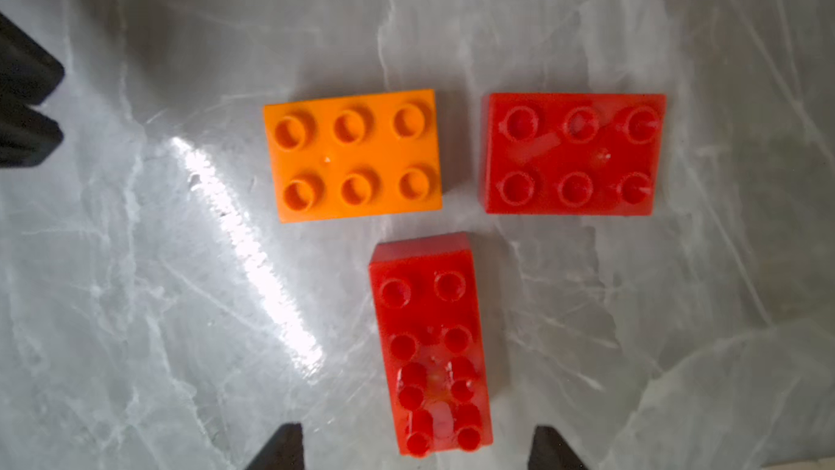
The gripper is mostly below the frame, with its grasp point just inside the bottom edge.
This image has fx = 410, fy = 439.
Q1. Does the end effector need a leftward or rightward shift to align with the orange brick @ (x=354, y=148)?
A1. Left

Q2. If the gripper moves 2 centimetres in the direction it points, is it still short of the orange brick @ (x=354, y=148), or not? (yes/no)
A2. Yes

